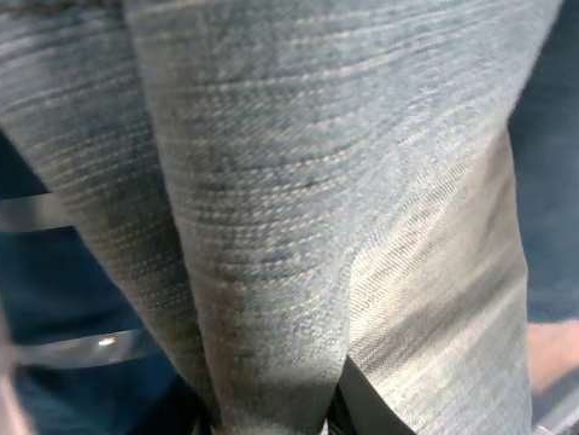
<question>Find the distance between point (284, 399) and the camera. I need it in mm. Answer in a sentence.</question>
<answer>From the lens, point (284, 399) is about 67mm away.</answer>
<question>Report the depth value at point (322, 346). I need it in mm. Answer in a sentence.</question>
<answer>Measured from the camera, point (322, 346) is 70mm away.</answer>
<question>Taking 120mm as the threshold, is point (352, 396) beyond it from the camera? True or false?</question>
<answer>false</answer>
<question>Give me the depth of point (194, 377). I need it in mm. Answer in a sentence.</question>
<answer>Relative to the camera, point (194, 377) sits at a depth of 70mm.</answer>
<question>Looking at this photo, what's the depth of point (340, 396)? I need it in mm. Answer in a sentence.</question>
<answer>In this image, the depth of point (340, 396) is roughly 66mm.</answer>
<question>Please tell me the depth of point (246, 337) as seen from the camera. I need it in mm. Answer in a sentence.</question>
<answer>From the viewpoint of this photo, point (246, 337) is 65mm away.</answer>
